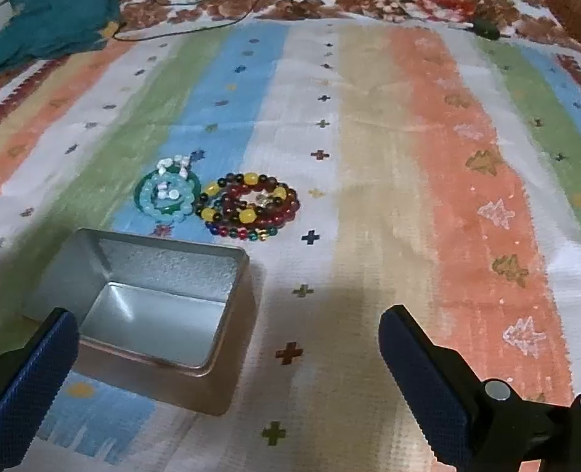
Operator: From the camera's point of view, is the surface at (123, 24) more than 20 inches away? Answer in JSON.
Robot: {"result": true}
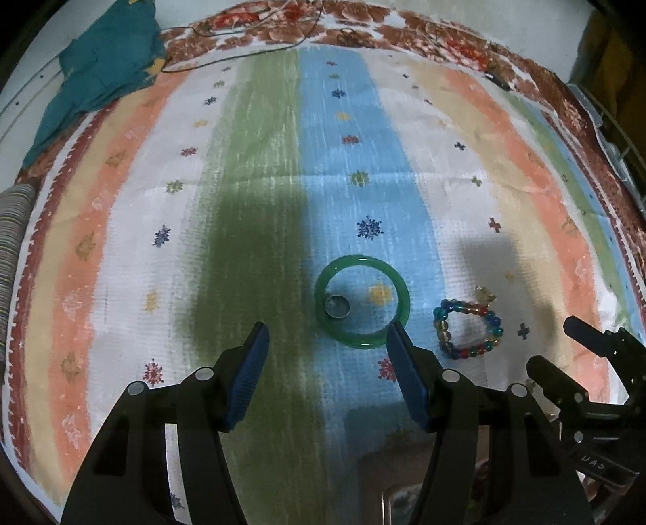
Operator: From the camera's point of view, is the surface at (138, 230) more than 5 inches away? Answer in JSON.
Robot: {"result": true}
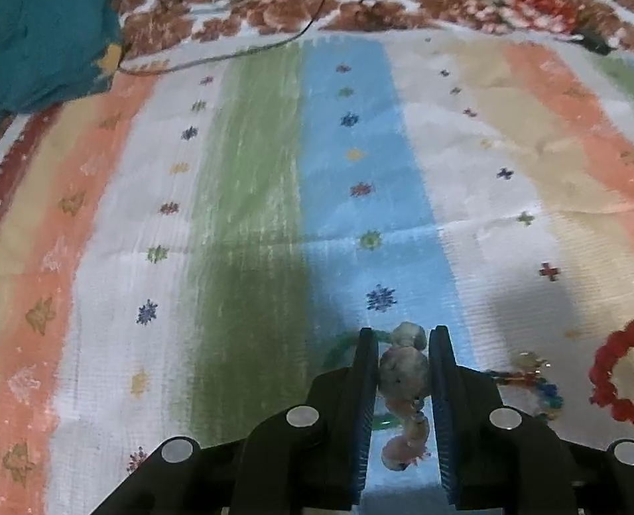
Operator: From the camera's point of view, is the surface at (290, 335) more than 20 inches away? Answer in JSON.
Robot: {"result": false}
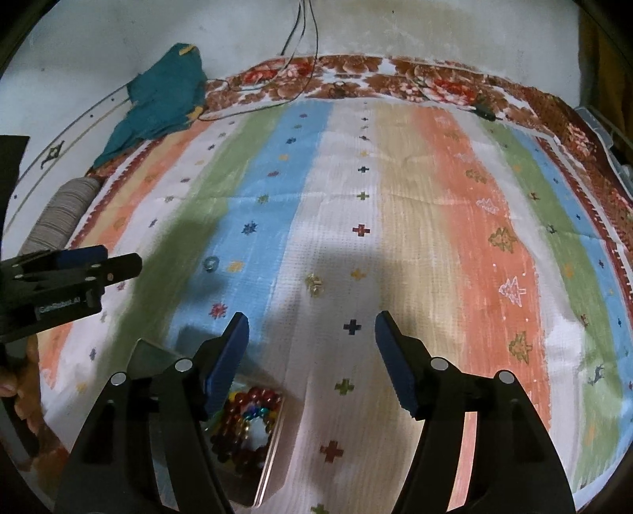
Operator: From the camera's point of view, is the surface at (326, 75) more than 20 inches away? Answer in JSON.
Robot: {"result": true}
